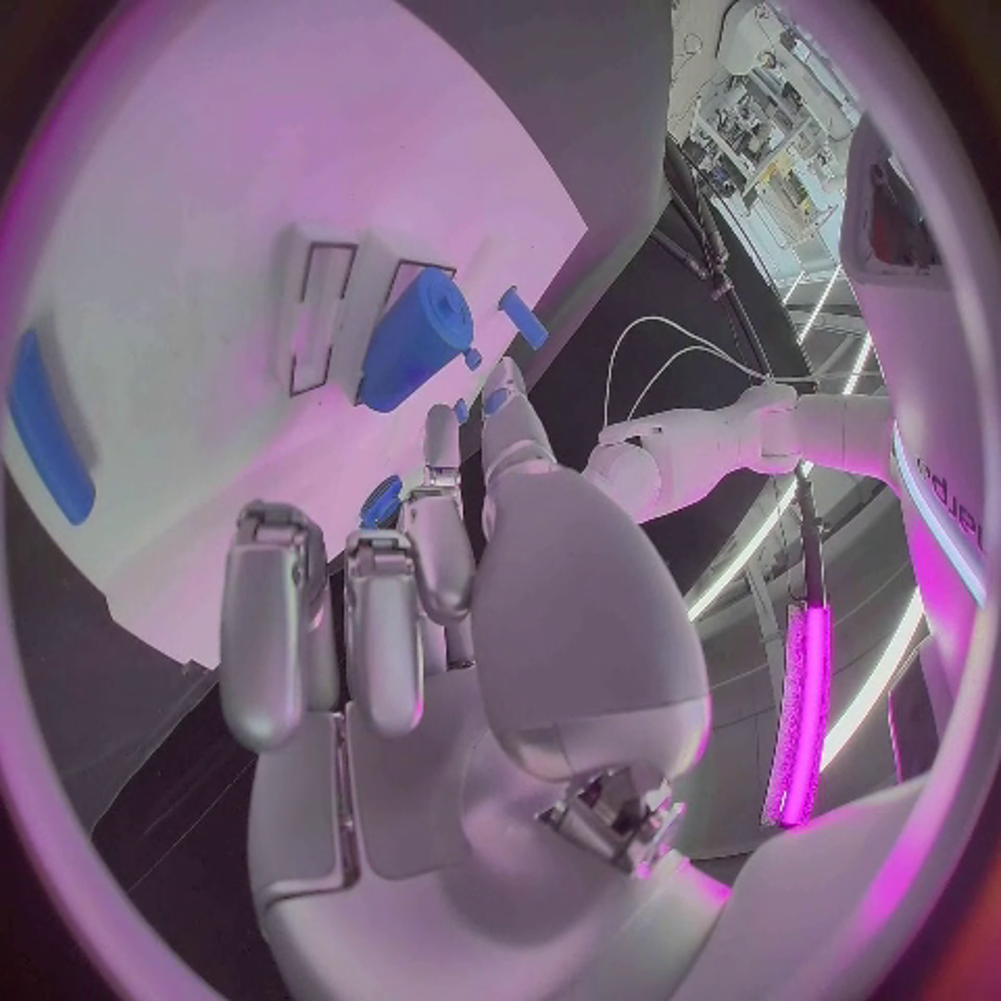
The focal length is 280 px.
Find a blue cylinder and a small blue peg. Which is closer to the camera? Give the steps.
Blue cylinder: pixel (416, 338), depth ≈ 10.3 cm
Small blue peg: pixel (524, 318), depth ≈ 20.2 cm
Comparison: 10.3 < 20.2
Answer: blue cylinder
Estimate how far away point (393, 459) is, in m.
0.291
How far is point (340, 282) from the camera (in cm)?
8.2
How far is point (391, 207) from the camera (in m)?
0.085
